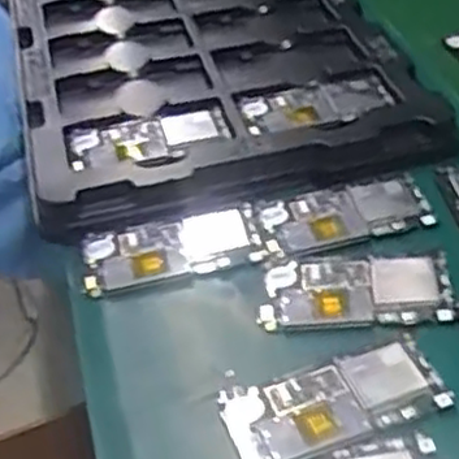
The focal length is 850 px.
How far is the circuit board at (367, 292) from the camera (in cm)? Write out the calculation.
Opposite edges: (258, 309), (454, 301)
Physical size ~ 13.0 cm
Size in pixels = sqrt((454 - 258)**2 + (309 - 301)**2) = 196 px
Distance from the camera = focal length * physical size / size in pixels = 850 * 13.0 / 196 = 56.4 cm
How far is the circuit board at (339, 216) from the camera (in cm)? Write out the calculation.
Opposite edges: (263, 242), (429, 203)
Physical size ~ 12.5 cm
Size in pixels = sqrt((429 - 263)**2 + (242 - 203)**2) = 171 px
Distance from the camera = focal length * physical size / size in pixels = 850 * 12.5 / 171 = 62.1 cm
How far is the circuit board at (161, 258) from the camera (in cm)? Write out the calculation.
Opposite edges: (83, 269), (257, 232)
Physical size ~ 12.6 cm
Size in pixels = sqrt((257 - 83)**2 + (269 - 232)**2) = 178 px
Distance from the camera = focal length * physical size / size in pixels = 850 * 12.6 / 178 = 60.2 cm
